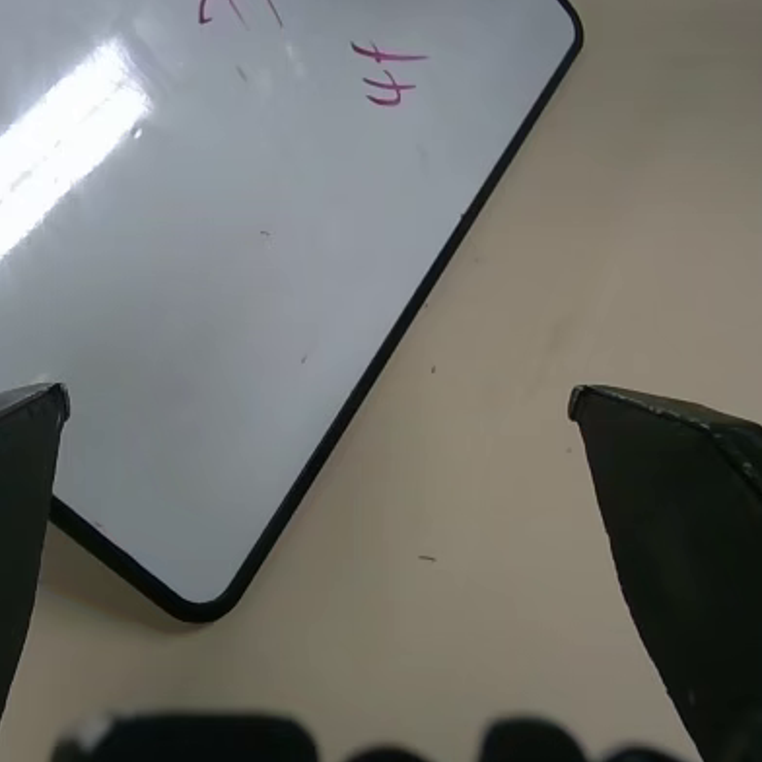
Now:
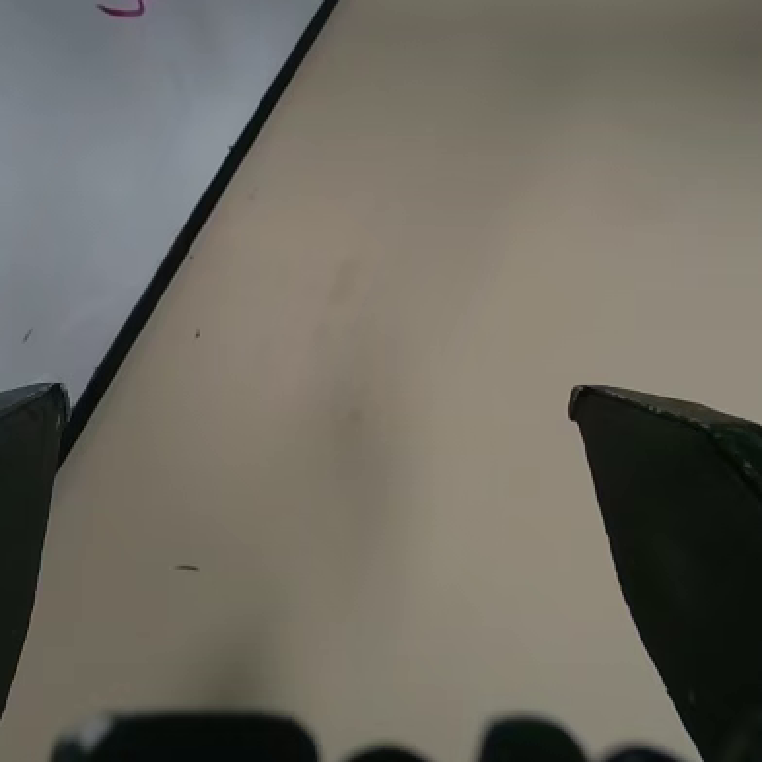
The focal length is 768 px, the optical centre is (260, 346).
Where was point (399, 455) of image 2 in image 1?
[581, 488]
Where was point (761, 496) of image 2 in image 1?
on the gripper
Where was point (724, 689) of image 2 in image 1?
on the gripper
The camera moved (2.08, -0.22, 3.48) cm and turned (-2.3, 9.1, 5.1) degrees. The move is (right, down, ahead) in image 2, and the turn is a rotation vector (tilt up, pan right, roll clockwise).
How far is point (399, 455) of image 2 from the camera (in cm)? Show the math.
Match in image 1: (581, 488)
Lens distortion: small
With the camera's turn undone = (581, 488) rotated by (2.3, -9.1, -5.1) degrees = (453, 428)
Parallax in x = 453 − 399 = 54 px
Pixels from centre = 453 − 260 = 193 px
Depth = (focal length × move right − pixels from centre × move ahead) / parallax = (768 × 2.08 − 193 × 3.48) / 54 = (1597.44 − 671.64) / 54 = 925.8 / 54 = 17.1 cm
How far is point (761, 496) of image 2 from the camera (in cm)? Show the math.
Match in image 1: it moves with the camera, so can't triangulate
Depth ≈ 6.8 cm
